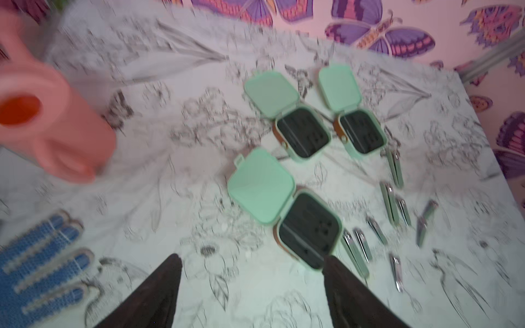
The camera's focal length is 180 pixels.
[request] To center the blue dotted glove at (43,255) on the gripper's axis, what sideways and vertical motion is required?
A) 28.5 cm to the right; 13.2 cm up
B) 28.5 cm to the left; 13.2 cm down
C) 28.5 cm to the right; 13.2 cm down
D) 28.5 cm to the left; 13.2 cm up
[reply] B)
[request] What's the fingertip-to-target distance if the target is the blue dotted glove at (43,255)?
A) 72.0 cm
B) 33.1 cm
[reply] B)
